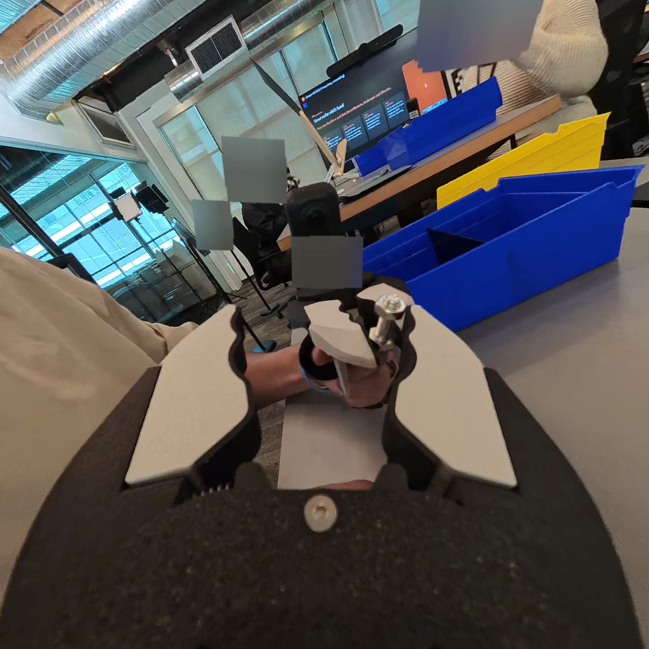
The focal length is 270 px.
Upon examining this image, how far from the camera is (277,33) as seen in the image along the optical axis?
3.470 metres

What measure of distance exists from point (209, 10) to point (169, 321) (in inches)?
151.30

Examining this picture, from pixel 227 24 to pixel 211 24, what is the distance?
0.279 meters

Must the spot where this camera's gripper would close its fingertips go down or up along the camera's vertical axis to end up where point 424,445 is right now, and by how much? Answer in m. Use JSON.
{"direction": "down", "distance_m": 0.038}

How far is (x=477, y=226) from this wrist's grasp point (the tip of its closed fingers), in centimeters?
46.1

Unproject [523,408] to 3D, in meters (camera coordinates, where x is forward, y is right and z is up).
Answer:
(0.074, 0.054, -0.023)

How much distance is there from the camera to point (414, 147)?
2.549ft

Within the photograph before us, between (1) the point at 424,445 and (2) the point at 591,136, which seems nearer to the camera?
(1) the point at 424,445

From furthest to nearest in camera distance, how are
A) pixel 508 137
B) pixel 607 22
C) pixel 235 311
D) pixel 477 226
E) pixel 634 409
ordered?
pixel 607 22, pixel 508 137, pixel 477 226, pixel 634 409, pixel 235 311

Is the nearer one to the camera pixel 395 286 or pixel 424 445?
pixel 424 445

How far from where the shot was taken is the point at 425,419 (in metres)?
0.071

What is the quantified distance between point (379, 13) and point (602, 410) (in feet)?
17.525

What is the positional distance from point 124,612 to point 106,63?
4000mm

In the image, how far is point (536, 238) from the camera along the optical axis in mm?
293

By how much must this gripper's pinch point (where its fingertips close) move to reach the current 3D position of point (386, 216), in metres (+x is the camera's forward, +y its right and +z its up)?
(0.605, 0.171, 0.286)

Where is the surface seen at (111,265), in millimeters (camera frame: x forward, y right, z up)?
(4049, -3174, 877)

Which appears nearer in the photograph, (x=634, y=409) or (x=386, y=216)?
(x=634, y=409)

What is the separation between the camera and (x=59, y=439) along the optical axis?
0.249 m

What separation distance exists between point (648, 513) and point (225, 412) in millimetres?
243

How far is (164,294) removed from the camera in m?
4.117

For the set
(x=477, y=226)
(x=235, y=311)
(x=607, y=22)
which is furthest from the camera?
(x=607, y=22)

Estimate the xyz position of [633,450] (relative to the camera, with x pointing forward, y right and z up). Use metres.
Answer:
(0.181, 0.206, -0.084)

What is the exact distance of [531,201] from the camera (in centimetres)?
41.7

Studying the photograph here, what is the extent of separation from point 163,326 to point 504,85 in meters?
1.369

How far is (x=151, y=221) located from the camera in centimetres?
398.1

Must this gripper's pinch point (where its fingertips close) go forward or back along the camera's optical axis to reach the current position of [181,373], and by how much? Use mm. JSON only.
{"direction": "back", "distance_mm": 59}

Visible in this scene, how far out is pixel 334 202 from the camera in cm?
22.1
